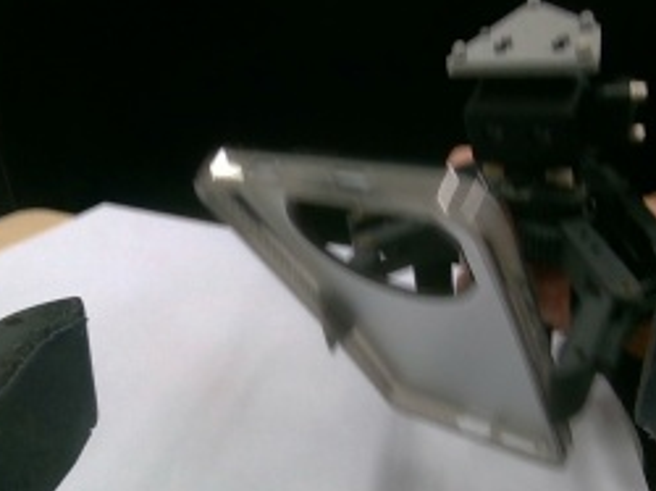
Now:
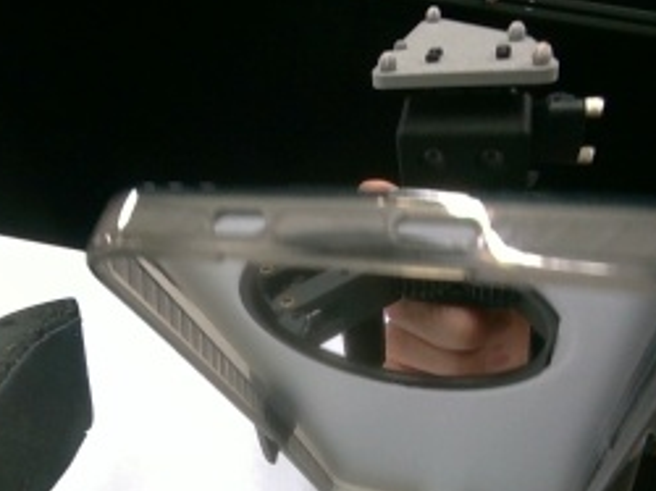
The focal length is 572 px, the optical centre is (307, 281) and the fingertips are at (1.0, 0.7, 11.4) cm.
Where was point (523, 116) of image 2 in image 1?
[571, 100]
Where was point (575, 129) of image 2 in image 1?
[624, 111]
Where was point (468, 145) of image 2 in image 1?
[522, 124]
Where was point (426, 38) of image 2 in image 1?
[508, 26]
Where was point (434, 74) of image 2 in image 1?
[496, 65]
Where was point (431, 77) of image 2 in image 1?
[494, 68]
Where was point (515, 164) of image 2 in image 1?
[562, 140]
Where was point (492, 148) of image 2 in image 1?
[541, 127]
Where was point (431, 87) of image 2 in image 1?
[493, 76]
